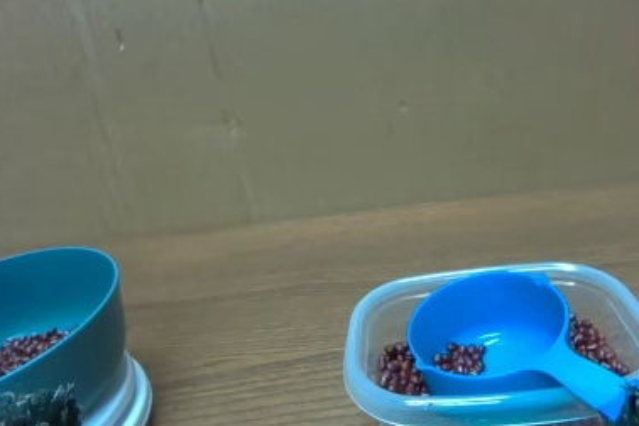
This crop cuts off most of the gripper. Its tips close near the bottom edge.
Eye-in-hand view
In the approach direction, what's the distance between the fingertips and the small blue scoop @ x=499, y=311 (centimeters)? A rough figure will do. ~21 cm
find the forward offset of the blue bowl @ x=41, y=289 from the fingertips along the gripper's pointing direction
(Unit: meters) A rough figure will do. ~0.27 m
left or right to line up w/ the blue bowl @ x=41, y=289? Left
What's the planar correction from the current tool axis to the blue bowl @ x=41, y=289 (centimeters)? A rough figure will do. Left: 23 cm / down: 14 cm
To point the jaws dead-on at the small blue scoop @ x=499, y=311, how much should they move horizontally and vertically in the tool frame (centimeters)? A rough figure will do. Right: 9 cm / down: 12 cm
